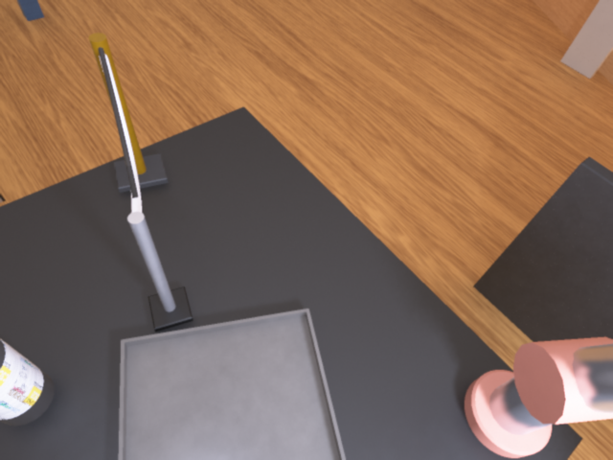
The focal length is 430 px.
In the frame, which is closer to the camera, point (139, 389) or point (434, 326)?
point (139, 389)

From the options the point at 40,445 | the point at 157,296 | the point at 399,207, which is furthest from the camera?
the point at 399,207

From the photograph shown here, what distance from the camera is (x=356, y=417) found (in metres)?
0.642

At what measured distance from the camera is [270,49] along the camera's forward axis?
2.588 m

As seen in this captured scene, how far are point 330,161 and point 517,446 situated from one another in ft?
5.317

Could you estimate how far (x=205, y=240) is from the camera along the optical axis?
79.9 cm

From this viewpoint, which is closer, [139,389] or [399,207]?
[139,389]

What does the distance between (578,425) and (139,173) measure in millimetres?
1608

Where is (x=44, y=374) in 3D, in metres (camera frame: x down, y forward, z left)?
(0.206, 0.610, 0.375)

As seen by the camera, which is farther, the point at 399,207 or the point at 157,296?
the point at 399,207

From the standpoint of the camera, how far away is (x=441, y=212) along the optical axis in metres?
1.962

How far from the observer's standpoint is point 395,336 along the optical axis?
0.723 metres

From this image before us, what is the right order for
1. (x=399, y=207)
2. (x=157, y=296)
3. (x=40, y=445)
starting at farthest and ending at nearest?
(x=399, y=207), (x=157, y=296), (x=40, y=445)

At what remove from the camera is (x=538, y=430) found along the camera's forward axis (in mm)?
622

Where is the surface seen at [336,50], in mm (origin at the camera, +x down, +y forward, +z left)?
(-1117, 2650, -188)

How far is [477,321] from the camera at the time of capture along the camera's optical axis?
165.5 cm

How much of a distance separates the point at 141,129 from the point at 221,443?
5.961 feet

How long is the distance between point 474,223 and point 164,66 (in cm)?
185.4

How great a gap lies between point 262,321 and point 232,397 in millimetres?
126

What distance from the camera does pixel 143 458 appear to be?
1.910 ft

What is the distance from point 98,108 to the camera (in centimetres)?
214.2

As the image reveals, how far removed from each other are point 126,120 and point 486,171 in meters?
1.861

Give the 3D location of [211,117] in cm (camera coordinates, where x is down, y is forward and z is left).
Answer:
(-57.7, 218.5, 48.9)
